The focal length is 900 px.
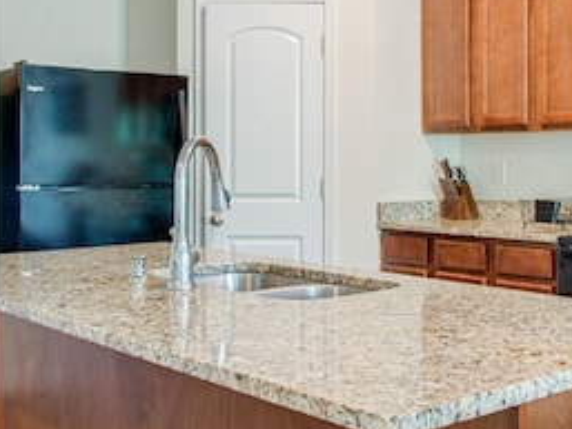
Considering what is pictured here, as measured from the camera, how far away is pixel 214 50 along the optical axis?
450 centimetres

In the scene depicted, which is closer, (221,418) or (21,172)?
(221,418)

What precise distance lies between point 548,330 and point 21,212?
2767 mm

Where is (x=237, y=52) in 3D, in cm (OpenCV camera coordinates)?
(-24, -82, 450)

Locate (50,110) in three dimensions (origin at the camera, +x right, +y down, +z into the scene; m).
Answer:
(-1.00, -0.45, 3.95)

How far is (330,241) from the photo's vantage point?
447 centimetres

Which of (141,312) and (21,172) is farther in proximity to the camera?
(21,172)

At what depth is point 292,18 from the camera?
176 inches

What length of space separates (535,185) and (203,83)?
5.76 feet

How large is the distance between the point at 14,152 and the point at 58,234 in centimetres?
40

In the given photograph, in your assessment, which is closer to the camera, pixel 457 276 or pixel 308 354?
pixel 308 354

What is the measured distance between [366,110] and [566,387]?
3.19 meters

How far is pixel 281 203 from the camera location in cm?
450

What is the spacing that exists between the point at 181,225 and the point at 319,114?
2225 mm

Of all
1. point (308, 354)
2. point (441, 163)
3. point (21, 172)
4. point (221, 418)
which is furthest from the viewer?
point (441, 163)

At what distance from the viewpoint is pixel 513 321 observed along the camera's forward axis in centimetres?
179

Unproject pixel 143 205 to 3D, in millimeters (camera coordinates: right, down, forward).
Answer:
(-646, -48, 4232)

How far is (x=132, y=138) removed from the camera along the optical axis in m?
4.19

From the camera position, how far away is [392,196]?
458cm

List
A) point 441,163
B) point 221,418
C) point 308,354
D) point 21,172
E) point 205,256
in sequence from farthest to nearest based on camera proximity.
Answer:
point 441,163, point 21,172, point 205,256, point 221,418, point 308,354

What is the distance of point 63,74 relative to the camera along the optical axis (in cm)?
398

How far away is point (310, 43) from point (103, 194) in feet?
4.12

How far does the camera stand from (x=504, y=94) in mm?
4248
